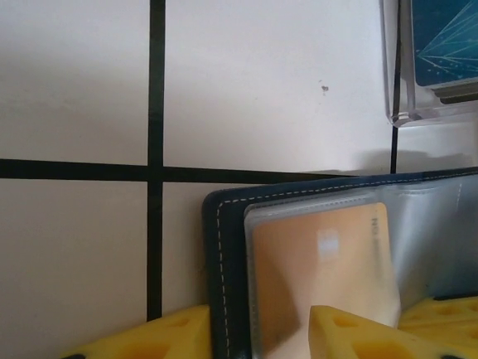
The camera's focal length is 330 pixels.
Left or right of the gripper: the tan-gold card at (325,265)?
Right, as far as I can tell.
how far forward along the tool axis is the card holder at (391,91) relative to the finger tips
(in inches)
It's 2.8 inches.
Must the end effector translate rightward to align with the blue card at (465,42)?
Yes.
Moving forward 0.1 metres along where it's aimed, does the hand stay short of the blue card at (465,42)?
No.
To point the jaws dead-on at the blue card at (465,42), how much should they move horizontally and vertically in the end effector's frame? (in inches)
It's 2.9 inches to the right and 2.8 inches up.
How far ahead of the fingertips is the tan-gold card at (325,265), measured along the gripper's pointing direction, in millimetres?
It's 13 millimetres.
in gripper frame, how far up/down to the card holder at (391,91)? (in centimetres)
Move 5.3 centimetres up.
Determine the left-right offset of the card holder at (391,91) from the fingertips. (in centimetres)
Should be 5.4 centimetres to the right.
